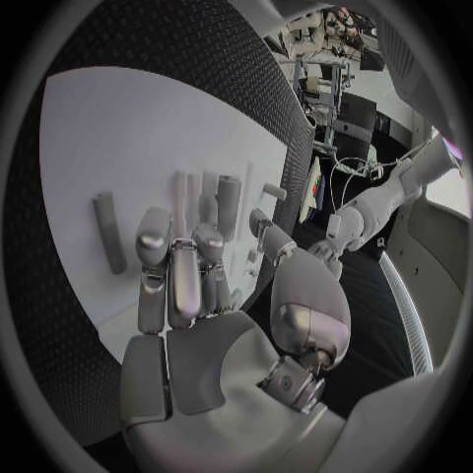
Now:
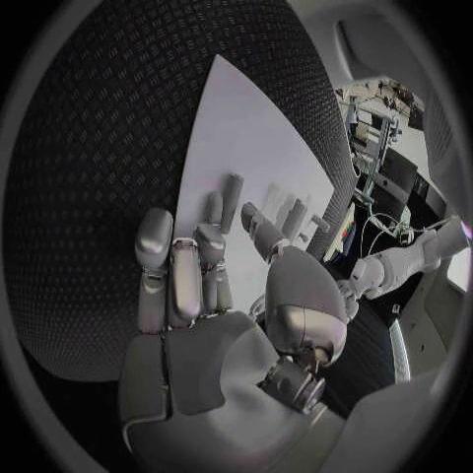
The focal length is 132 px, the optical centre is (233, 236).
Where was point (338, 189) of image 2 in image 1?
[294, 148]
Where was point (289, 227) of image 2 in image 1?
[221, 218]
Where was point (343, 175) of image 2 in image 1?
[297, 132]
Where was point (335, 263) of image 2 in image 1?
[312, 220]
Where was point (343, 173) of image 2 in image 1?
[297, 130]
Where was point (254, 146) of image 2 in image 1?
[126, 142]
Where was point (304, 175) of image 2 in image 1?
[231, 143]
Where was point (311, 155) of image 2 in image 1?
[236, 114]
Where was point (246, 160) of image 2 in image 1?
[121, 166]
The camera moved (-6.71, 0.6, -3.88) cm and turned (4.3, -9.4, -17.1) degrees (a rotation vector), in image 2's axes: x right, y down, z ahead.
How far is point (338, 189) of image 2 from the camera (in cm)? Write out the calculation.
In image 1: (294, 148)
Lens distortion: too large to triangulate
Estimated depth ≈ 33.8 cm
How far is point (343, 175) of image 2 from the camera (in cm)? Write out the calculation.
In image 1: (297, 132)
Lens distortion: too large to triangulate
Estimated depth ≈ 32.2 cm
